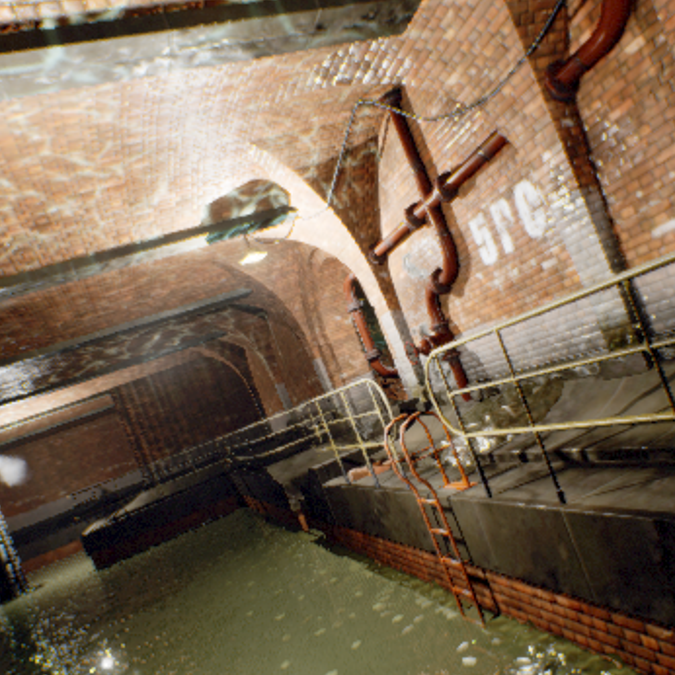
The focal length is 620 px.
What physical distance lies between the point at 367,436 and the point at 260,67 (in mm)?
9539

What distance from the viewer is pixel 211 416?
24.0 metres

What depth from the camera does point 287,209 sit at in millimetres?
10401

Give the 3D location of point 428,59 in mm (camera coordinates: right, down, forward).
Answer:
(931, -2759, 6435)

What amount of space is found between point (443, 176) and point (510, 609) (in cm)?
523

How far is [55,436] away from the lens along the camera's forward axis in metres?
31.6

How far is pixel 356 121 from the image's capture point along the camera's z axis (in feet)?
29.6

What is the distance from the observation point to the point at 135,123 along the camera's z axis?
23.0ft

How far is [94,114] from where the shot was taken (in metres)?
6.44

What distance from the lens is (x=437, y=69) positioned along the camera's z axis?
6.48 metres

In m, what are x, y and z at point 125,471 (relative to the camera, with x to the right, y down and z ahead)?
(-10.70, 6.92, 32.10)

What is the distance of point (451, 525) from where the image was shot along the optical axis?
19.0ft

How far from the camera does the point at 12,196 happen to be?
7592mm

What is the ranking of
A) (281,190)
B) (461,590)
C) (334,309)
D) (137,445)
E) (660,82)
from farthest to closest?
(137,445) > (334,309) > (281,190) > (461,590) > (660,82)

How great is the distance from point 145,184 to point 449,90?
413cm

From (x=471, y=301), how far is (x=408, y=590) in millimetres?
3961

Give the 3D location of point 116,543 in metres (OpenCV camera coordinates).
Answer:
(-7.08, 6.69, 20.12)

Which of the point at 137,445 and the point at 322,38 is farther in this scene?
the point at 137,445

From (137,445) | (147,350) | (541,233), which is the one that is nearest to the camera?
(541,233)

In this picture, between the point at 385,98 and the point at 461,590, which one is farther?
the point at 385,98

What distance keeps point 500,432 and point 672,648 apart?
5.79ft

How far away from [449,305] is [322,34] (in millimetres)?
4425

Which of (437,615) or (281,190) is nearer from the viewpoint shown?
(437,615)
